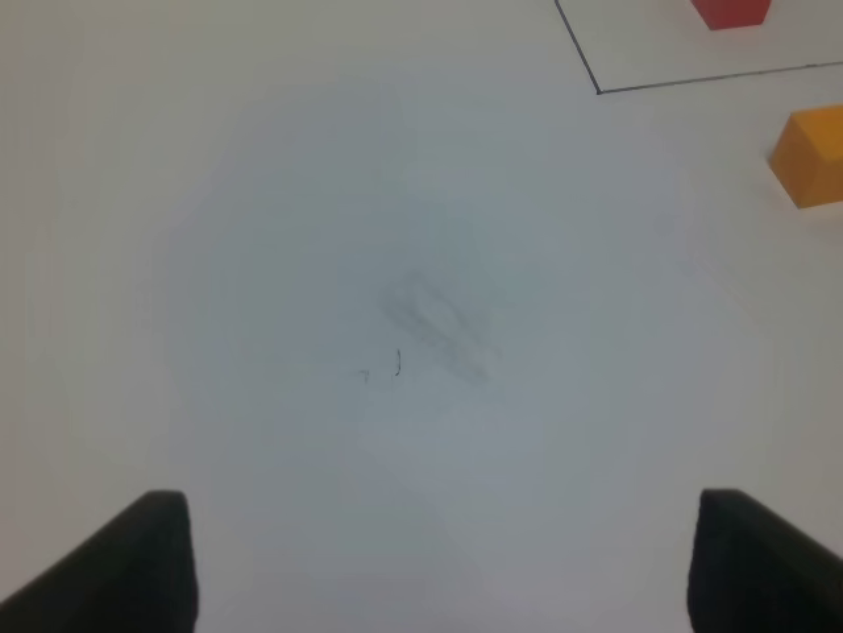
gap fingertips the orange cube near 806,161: 0.404 meters.
